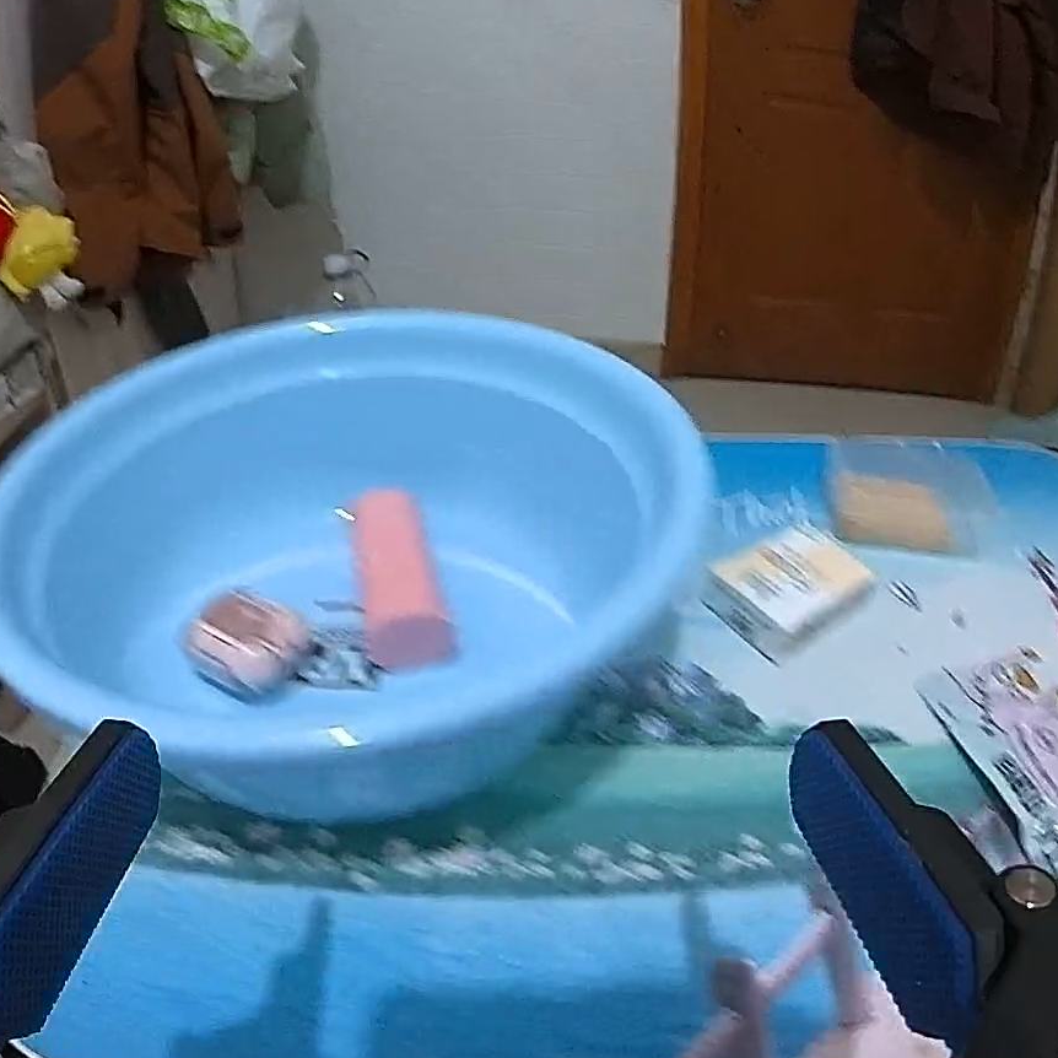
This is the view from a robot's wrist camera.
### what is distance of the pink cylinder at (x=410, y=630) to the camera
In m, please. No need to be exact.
about 0.28 meters

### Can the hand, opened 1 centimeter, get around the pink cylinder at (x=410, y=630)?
no

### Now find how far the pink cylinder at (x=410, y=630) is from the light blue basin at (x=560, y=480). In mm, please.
about 90 millimeters

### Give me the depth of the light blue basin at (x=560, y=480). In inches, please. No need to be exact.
about 12 inches

